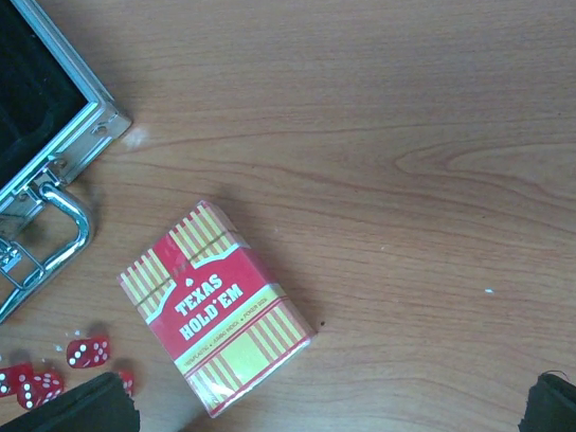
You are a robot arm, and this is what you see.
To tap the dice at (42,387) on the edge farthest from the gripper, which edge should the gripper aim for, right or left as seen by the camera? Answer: left
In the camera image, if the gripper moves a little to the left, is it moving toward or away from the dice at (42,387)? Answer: toward
